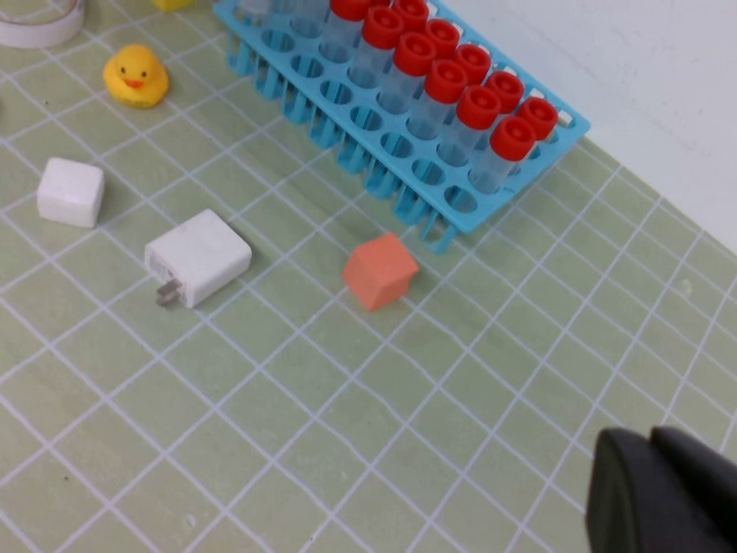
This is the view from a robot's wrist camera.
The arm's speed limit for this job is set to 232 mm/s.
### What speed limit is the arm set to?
232 mm/s

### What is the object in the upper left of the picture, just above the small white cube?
It is a small yellow toy duck.

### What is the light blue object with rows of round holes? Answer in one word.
Rack

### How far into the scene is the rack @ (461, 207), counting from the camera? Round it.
About 51 centimetres

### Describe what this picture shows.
A green mat with a white grid holds a blue rack of red-capped tubes, an orange block, two white blocks and a yellow toy duck, with a dark gripper at the lower right.

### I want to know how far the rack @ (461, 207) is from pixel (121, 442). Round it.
About 28 centimetres

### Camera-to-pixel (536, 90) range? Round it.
About 63 centimetres

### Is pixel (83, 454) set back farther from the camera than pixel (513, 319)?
No

